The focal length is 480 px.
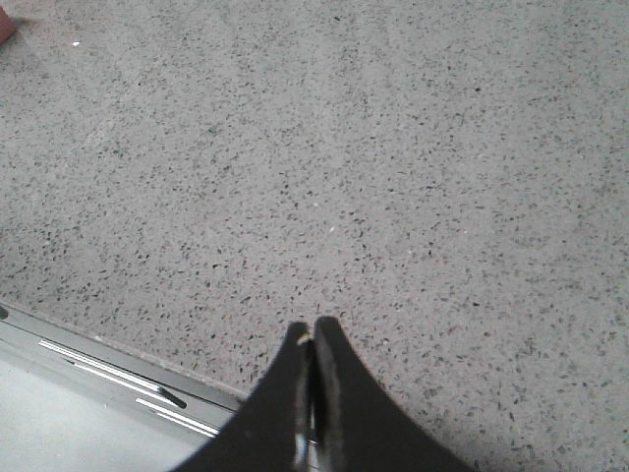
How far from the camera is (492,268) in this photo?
0.232m

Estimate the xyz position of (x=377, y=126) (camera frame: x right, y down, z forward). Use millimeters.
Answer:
(41, -60, 296)

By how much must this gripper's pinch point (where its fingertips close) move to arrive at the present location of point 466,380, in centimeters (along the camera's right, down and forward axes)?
(6.2, 3.3, 8.8)

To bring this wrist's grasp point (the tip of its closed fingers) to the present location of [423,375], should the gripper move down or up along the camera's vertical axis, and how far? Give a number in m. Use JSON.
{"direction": "down", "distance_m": 0.033}

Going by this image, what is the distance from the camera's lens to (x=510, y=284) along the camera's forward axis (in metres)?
0.226

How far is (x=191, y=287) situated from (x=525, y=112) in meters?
0.214

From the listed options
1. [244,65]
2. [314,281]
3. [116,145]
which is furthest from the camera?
[244,65]

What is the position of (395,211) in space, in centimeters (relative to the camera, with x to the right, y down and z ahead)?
(4.5, -0.7, 25.9)

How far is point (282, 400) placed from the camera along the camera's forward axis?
7.9 cm

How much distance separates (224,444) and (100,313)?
0.207 meters

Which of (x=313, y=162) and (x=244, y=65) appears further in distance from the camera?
(x=244, y=65)

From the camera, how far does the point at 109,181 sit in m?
0.303

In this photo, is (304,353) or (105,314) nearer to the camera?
(304,353)

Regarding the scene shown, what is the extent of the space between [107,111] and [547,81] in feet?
0.953

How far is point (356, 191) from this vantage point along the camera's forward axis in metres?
0.270

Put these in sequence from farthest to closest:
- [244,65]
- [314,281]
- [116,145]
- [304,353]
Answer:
1. [244,65]
2. [116,145]
3. [314,281]
4. [304,353]

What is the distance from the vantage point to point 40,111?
13.93 inches

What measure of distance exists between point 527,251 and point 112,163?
0.818 ft

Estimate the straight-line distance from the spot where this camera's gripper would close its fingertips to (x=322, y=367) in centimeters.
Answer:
2.6

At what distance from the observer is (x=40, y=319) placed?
25.5 cm

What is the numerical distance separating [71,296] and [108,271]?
2.2 centimetres

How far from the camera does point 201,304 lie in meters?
0.244

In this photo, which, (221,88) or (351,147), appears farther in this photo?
(221,88)

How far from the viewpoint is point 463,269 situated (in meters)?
0.234

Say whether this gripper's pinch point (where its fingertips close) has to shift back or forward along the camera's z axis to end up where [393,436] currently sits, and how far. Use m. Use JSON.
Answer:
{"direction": "back", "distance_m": 0.048}

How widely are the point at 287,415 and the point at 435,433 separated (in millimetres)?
142

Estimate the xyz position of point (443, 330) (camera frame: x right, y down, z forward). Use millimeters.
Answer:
(59, 48, 218)
